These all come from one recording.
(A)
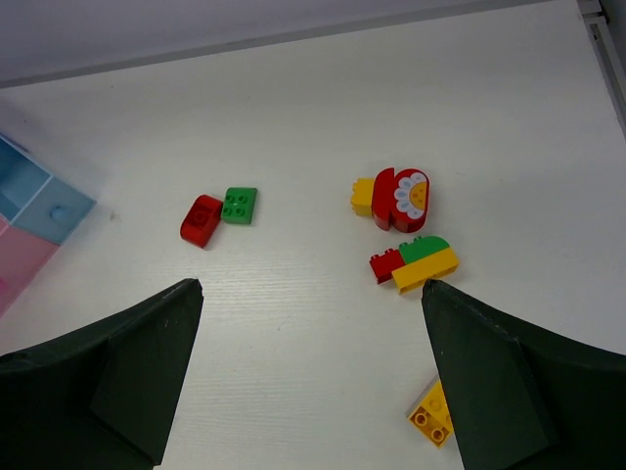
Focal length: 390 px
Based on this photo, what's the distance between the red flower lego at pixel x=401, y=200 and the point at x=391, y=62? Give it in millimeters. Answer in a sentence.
The segment joining the red flower lego at pixel x=401, y=200 and the point at x=391, y=62 has a length of 220 millimeters.

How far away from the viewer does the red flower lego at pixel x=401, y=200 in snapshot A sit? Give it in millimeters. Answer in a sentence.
The range from the camera to the red flower lego at pixel x=401, y=200 in snapshot A is 404 millimeters.

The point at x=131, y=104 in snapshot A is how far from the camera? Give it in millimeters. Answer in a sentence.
The point at x=131, y=104 in snapshot A lies at roughly 572 millimeters from the camera.

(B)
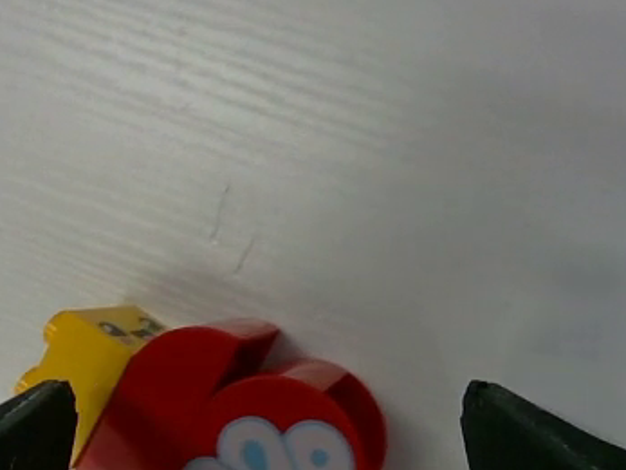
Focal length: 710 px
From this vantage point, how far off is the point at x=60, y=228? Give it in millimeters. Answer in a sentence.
The distance from the camera to the point at x=60, y=228 is 194 millimeters.

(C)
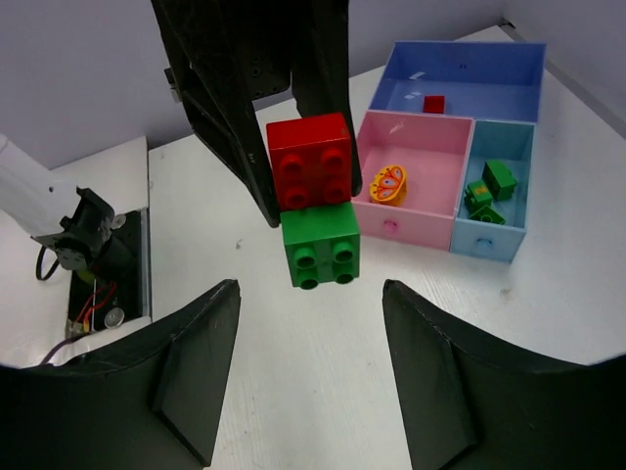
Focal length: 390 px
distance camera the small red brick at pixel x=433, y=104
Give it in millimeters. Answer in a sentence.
The small red brick at pixel x=433, y=104 is at a depth of 601 millimeters.

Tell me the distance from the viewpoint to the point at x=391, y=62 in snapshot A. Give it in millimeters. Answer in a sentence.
The distance between the lens and the point at x=391, y=62 in snapshot A is 510 millimeters.

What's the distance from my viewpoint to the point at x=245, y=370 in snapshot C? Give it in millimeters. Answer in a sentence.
The camera sees the point at x=245, y=370 in snapshot C at a depth of 462 millimeters.

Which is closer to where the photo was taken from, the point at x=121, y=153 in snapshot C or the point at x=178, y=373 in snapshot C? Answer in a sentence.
Weighing the point at x=121, y=153 in snapshot C against the point at x=178, y=373 in snapshot C for camera distance, the nearer is the point at x=178, y=373 in snapshot C.

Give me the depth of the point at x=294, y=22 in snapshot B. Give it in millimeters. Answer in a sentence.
The point at x=294, y=22 in snapshot B sits 183 millimeters from the camera.

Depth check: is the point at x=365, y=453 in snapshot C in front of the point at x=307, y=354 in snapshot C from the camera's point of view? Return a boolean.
True

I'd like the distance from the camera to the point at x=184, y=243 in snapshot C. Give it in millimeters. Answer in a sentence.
The camera depth at the point at x=184, y=243 in snapshot C is 589 millimeters.

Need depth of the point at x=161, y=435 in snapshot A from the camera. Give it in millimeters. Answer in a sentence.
The distance from the camera to the point at x=161, y=435 in snapshot A is 112 millimeters.

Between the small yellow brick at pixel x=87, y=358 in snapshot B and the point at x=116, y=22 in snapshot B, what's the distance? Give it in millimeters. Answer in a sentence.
From the small yellow brick at pixel x=87, y=358 in snapshot B to the point at x=116, y=22 in snapshot B it is 93 millimeters.

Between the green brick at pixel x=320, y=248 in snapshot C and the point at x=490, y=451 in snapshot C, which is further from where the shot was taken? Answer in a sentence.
Between the point at x=490, y=451 in snapshot C and the green brick at pixel x=320, y=248 in snapshot C, the one lying at greater depth is the green brick at pixel x=320, y=248 in snapshot C.

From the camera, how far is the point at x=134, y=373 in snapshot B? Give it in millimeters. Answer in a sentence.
Looking through the camera, the point at x=134, y=373 in snapshot B is about 154 millimeters away.

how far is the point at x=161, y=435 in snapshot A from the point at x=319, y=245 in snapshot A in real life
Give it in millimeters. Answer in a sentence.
The estimated distance from the point at x=161, y=435 in snapshot A to the point at x=319, y=245 in snapshot A is 334 millimeters.

